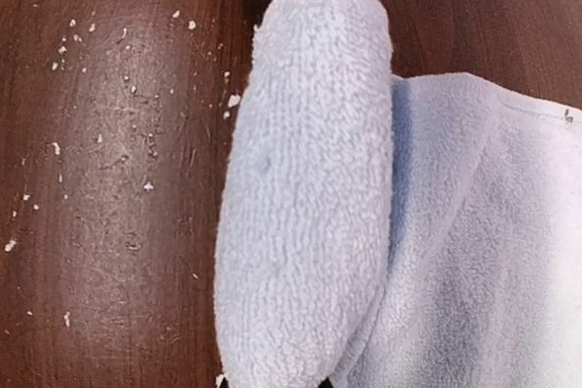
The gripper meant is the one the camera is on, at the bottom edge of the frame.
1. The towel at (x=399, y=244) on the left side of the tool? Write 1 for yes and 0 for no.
0
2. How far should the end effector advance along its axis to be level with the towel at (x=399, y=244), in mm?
24 mm
